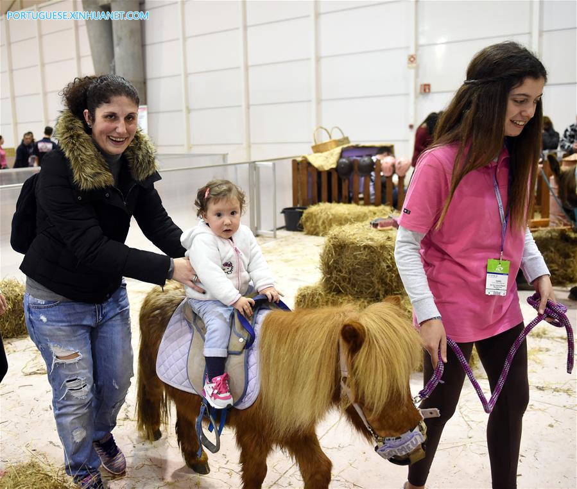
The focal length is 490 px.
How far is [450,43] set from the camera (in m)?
7.74

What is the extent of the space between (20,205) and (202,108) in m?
10.0

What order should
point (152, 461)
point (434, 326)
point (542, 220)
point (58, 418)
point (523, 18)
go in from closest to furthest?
point (434, 326)
point (58, 418)
point (152, 461)
point (542, 220)
point (523, 18)

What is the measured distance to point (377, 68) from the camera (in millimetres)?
8555

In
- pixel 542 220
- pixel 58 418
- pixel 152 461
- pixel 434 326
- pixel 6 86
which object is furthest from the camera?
pixel 6 86

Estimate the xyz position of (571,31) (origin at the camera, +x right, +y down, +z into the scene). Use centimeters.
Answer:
(398, -299, 689)

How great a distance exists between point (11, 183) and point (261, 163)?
3266mm

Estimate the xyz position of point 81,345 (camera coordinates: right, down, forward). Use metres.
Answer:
(-0.71, 0.35, 1.69)

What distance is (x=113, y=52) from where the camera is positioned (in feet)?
37.9

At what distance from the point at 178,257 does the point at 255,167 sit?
4.92 meters

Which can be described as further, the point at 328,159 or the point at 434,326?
the point at 328,159

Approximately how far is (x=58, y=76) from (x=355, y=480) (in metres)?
14.8

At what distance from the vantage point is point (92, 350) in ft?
5.95

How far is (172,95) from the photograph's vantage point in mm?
11617

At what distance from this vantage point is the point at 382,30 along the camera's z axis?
8383 mm

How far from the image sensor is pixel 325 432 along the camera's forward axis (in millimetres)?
2342

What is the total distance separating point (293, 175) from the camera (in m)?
7.86

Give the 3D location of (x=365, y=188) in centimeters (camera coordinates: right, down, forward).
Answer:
(114, -83, 729)

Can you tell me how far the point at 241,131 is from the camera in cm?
1060

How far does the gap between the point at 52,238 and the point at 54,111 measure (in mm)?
14556

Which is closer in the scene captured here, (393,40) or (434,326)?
(434,326)

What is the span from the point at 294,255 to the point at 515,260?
449cm

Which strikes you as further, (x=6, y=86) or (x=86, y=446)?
(x=6, y=86)
